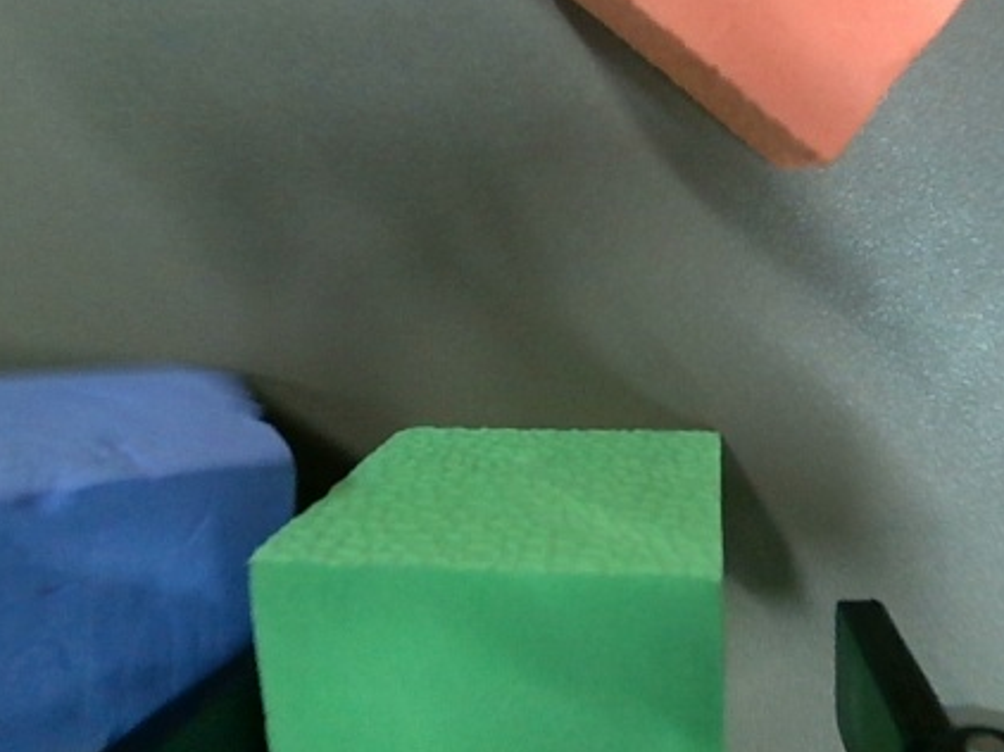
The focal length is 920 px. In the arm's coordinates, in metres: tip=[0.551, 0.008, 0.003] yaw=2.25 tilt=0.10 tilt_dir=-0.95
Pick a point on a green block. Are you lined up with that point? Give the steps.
Green block: pixel (488, 622)
Spot straight below the gripper: (568, 615)
Gap right in the image ≈ -0.001 m
Gap up in the image ≈ 0.026 m
Image right, in the arm's axes = (cos(yaw), sin(yaw)) = (cos(2.25), sin(2.25)) = (-0.628, 0.778)
Image up, in the arm's axes = (-sin(yaw), cos(yaw)) = (-0.778, -0.628)
Move = gap right × image right + gap up × image up = -0.001 × (-0.628, 0.778) + 0.026 × (-0.778, -0.628) = (-0.020, -0.017) m
Target = tip + move = (0.551, 0.008) + (-0.020, -0.017) = (0.531, -0.009) m
Length of the move = √((-0.020)² + (-0.017)²) = 0.026 m
Lined up (within 0.02 m)? 0.026 ≥ 0.02, so no
